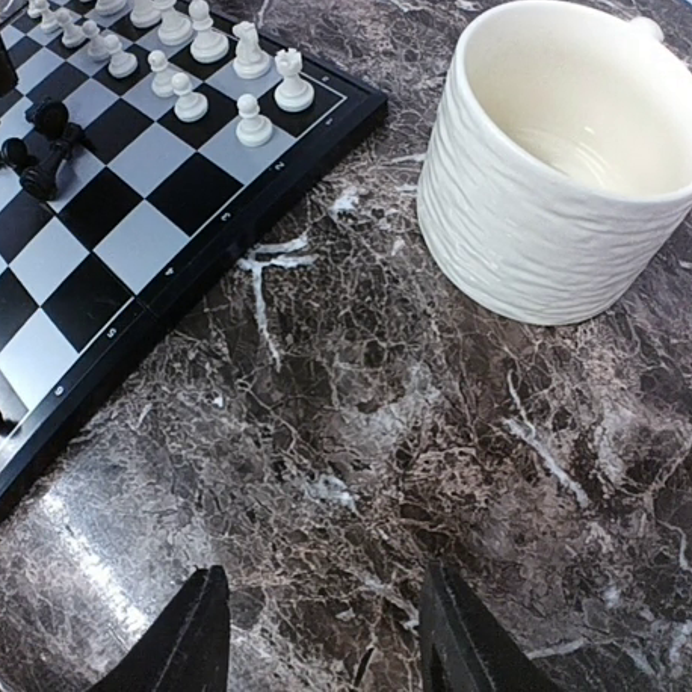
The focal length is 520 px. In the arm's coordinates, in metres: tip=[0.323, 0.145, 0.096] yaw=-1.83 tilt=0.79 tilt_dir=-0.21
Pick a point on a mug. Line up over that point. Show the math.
Mug: at (573, 151)
Going straight down, the gripper lands at: (337, 555)
Error right in the image ~ 0.103 m
Error up in the image ~ 0.154 m
Image right, in the arm's axes = (cos(yaw), sin(yaw)) = (cos(-1.83), sin(-1.83)) = (-0.256, -0.967)
Image up, in the arm's axes = (-sin(yaw), cos(yaw)) = (0.967, -0.256)
Move = error right * image right + error up * image up = 0.103 * (-0.256, -0.967) + 0.154 * (0.967, -0.256) = (0.123, -0.139) m
Target = tip + move = (0.323, 0.145) + (0.123, -0.139) = (0.446, 0.006) m
Length of the move = sqrt(0.123**2 + (-0.139)**2) = 0.186 m
Lined up before the move (within 0.02 m)? 0.186 >= 0.02, so no
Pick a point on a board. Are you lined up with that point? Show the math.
Board: at (67, 284)
Going straight down, the gripper lands at: (337, 555)
Error right in the image ~ -0.112 m
Error up in the image ~ 0.103 m
Image right, in the arm's axes = (cos(yaw), sin(yaw)) = (cos(-1.83), sin(-1.83)) = (-0.256, -0.967)
Image up, in the arm's axes = (-sin(yaw), cos(yaw)) = (0.967, -0.256)
Move = error right * image right + error up * image up = -0.112 * (-0.256, -0.967) + 0.103 * (0.967, -0.256) = (0.128, 0.082) m
Target = tip + move = (0.323, 0.145) + (0.128, 0.082) = (0.451, 0.227) m
Length of the move = sqrt(0.128**2 + 0.082**2) = 0.152 m
Lined up (within 0.02 m)? 0.152 >= 0.02, so no
